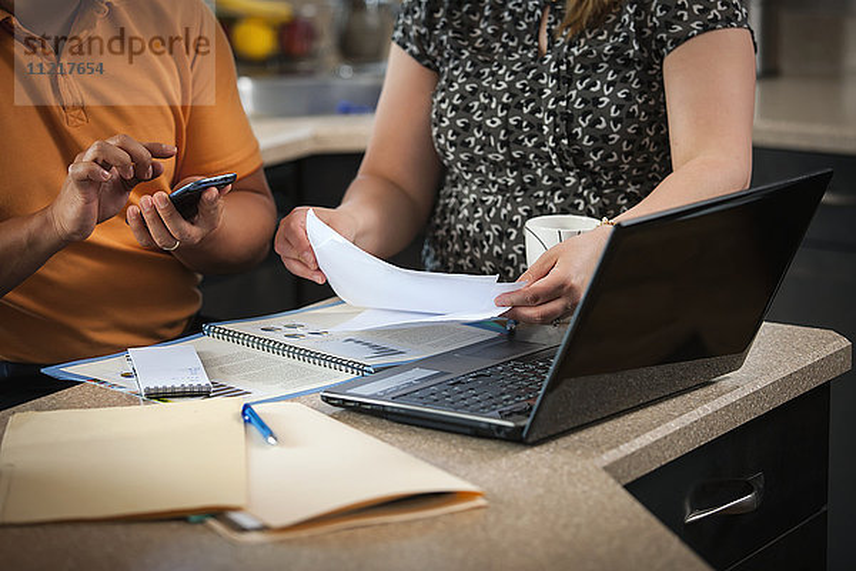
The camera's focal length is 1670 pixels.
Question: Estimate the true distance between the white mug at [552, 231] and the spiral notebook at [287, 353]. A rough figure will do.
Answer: Somewhere around 1 foot.

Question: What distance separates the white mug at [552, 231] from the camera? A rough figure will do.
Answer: Looks like 6 feet.

